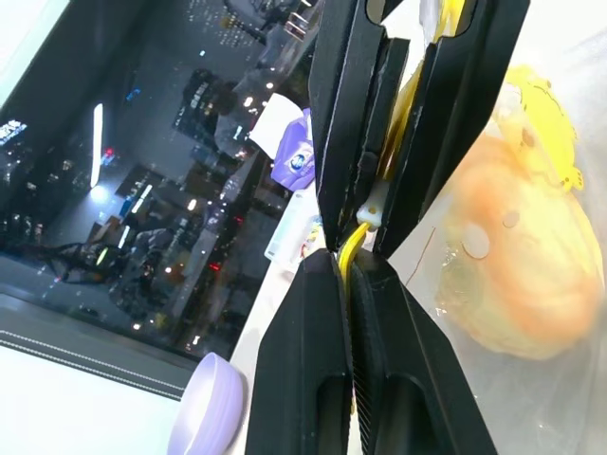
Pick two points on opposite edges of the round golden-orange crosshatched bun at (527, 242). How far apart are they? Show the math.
Real size ≈ 7.1 cm
Opposite edges: (462, 327), (566, 193)
Size in pixels = sqrt((566 - 462)^2 + (327 - 193)^2) = 170 px
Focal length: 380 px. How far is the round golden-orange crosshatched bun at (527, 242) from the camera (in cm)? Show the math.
Depth = focal length * real size / size in pixels = 380 * 7.1 / 170 = 15.9 cm
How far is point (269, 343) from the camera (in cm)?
6.9
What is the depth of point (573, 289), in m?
0.14
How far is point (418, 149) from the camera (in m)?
0.08
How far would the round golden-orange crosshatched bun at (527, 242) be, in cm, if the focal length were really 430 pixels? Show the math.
Depth = focal length * real size / size in pixels = 430 * 7.1 / 170 = 18.0 cm
